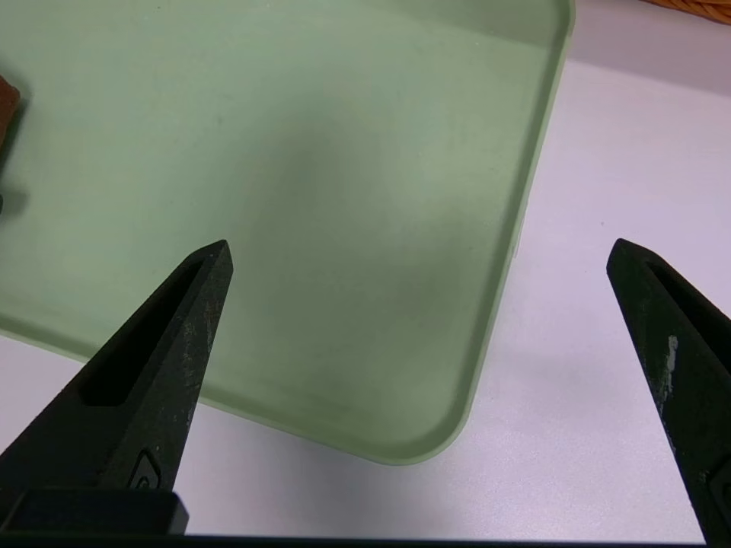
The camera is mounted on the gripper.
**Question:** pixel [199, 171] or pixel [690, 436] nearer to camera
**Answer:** pixel [690, 436]

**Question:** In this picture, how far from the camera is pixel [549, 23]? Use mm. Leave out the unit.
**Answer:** 265

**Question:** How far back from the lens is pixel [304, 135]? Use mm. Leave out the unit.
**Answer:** 266

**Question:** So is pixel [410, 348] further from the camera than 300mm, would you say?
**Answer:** No

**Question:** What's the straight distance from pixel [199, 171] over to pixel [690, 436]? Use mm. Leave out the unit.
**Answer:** 249

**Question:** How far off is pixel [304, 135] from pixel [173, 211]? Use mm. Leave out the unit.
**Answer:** 81

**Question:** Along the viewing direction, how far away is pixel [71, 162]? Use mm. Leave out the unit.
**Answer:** 274

